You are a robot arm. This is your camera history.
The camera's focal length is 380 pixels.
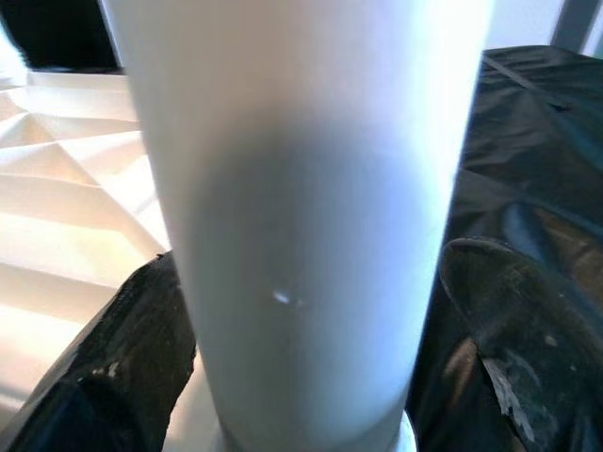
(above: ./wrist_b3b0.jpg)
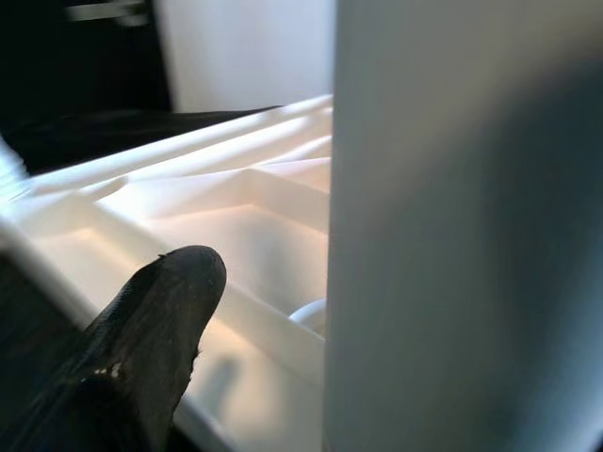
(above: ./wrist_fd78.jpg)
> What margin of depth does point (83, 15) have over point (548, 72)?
693 mm.
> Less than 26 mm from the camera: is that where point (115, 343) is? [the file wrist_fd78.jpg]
No.
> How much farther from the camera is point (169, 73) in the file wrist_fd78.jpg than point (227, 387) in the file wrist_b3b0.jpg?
684 mm.
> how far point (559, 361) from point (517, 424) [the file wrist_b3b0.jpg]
19 mm.
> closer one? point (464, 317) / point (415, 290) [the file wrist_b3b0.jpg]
Point (415, 290).
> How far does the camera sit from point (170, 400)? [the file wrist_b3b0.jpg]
76 mm.
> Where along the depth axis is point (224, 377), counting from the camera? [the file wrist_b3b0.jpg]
69 mm.
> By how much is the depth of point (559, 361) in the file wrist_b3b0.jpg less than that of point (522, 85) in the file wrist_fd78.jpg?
30 mm.
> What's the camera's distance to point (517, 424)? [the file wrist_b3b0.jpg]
72 mm.
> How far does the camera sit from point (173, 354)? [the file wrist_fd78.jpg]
71 mm.
